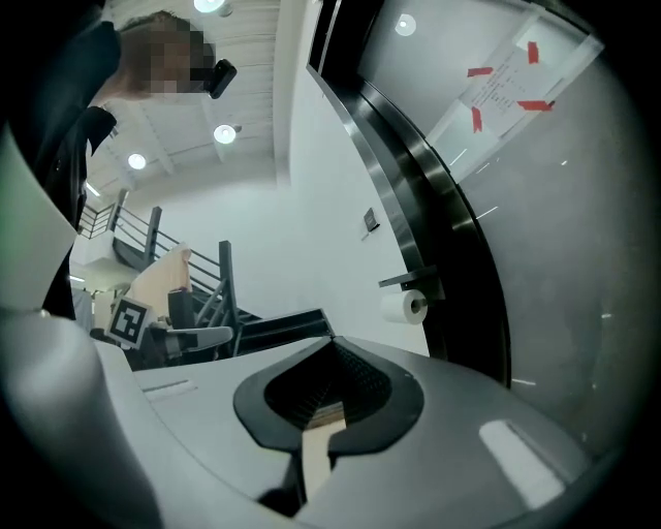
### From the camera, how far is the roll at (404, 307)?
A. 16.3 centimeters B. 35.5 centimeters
B

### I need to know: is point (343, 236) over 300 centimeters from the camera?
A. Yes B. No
B

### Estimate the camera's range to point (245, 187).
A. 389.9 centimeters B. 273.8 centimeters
A

